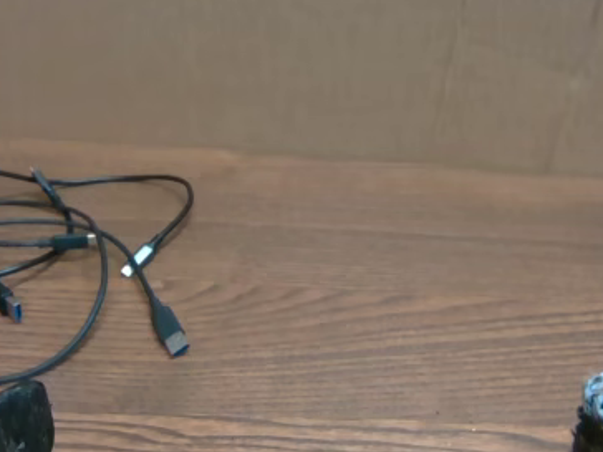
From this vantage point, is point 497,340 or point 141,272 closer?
point 497,340

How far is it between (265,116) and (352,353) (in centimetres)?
33.0

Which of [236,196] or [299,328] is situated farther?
[236,196]

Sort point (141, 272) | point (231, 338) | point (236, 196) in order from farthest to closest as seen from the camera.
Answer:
point (236, 196) → point (141, 272) → point (231, 338)

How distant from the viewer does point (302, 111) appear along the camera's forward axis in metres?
0.595

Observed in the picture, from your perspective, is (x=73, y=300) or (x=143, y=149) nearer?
(x=73, y=300)

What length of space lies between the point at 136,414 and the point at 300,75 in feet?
1.296

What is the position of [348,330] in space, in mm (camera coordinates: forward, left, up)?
(367, -32, -71)

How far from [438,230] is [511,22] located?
0.790ft

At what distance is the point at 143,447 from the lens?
10.95 inches

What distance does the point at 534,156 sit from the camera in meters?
0.620

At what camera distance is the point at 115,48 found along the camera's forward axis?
0.563m

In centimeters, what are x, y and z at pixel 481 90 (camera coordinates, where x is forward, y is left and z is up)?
(58.1, -19.7, 14.9)

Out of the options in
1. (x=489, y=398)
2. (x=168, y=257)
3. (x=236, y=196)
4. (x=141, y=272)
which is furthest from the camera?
(x=236, y=196)

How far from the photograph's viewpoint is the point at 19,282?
0.386 metres

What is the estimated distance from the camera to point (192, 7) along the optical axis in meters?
0.543

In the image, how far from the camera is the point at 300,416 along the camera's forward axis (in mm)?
302

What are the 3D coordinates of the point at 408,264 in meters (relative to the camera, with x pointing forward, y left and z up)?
(0.441, -0.088, -0.031)

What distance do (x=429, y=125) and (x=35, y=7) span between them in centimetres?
42.8

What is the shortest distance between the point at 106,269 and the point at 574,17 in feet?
1.683

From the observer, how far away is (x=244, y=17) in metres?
0.546

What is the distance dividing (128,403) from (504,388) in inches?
8.80

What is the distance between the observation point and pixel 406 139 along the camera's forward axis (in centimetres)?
61.0
